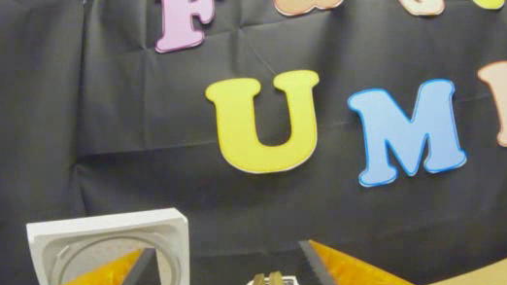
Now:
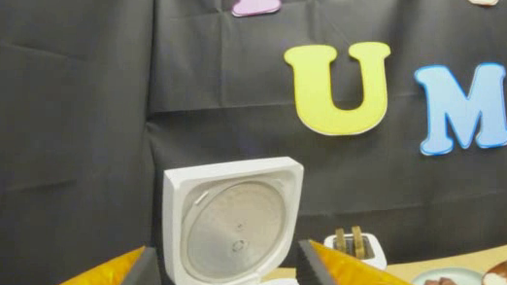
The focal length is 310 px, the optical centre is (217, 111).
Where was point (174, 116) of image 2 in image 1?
[101, 158]
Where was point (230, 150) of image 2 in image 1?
[156, 191]
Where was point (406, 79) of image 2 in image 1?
[339, 107]
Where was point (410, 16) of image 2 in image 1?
[343, 36]
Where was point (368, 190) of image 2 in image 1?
[302, 228]
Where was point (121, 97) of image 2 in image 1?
[49, 140]
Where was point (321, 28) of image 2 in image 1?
[246, 59]
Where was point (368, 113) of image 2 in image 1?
[297, 147]
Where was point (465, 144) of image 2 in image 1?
[412, 171]
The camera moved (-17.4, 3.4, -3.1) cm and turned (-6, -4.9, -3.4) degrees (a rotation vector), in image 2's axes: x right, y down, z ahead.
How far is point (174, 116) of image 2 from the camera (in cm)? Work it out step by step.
Match in image 1: (101, 158)
Lens distortion: too large to triangulate
Estimated depth: about 114.9 cm
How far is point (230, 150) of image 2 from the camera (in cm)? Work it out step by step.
Match in image 1: (156, 191)
Lens distortion: too large to triangulate
Estimated depth: about 104.6 cm
